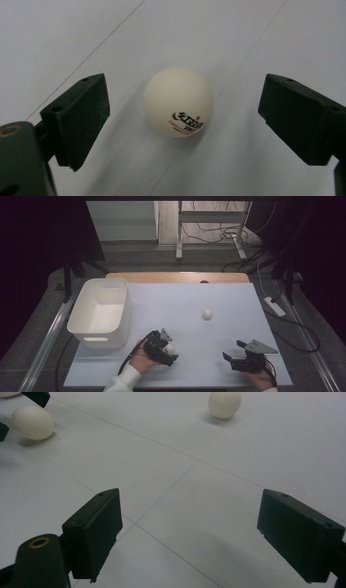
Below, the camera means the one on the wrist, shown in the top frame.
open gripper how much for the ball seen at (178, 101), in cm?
3.6cm.

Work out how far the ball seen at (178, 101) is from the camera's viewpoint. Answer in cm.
8.5cm.

